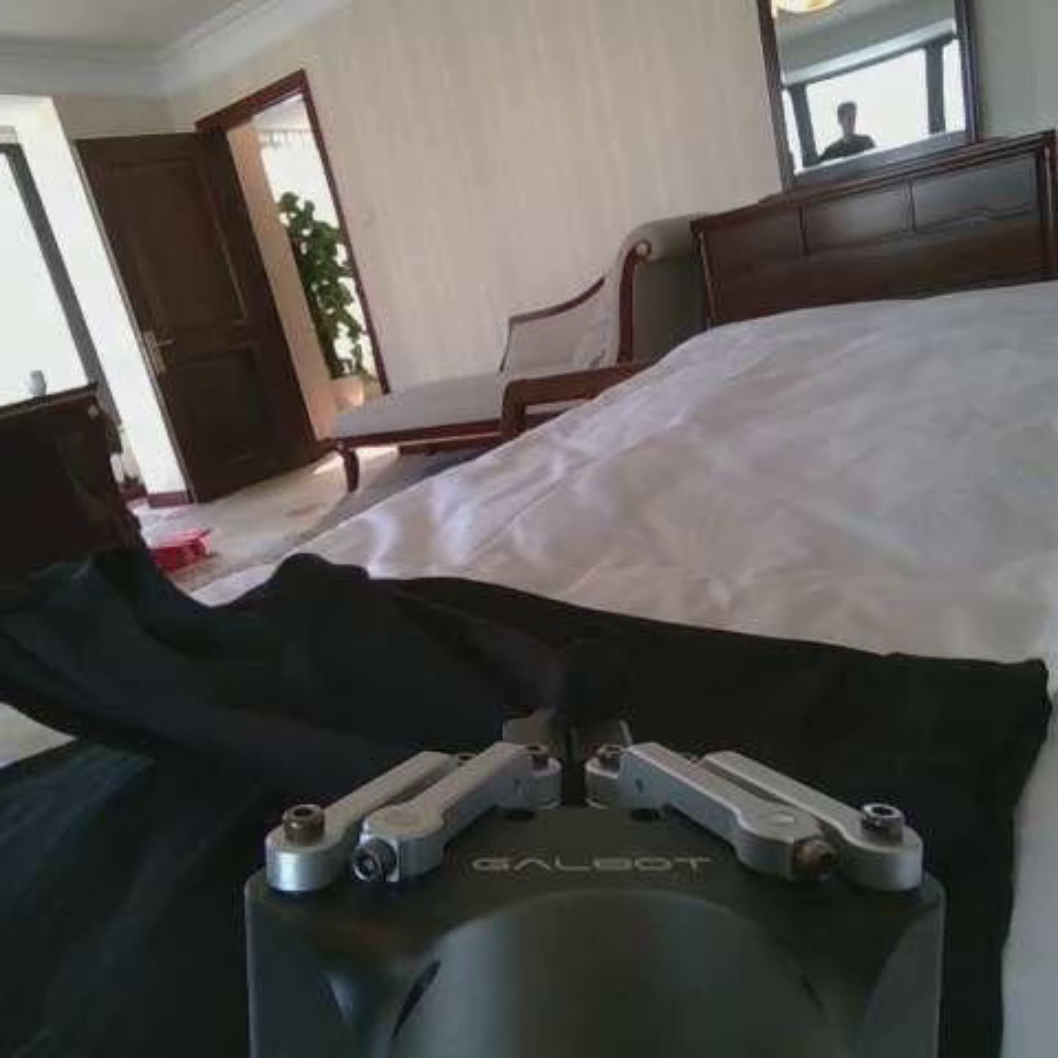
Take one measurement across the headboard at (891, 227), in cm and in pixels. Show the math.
Real size ≈ 111.6 cm
Endpoints: (703, 253), (1056, 205)
Apparent size = √((1056 - 703)² + (253 - 205)²) = 356 px
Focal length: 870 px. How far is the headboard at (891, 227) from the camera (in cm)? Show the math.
Distance from the camera = focal length · real size / apparent size = 870 · 111.6 / 356 = 272.7 cm
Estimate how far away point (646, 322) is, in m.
3.236
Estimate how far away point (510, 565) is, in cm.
64.1
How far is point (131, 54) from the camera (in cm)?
465.0
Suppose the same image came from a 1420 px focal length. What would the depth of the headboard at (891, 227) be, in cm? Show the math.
Distance from the camera = focal length · real size / apparent size = 1420 · 111.6 / 356 = 445.1 cm
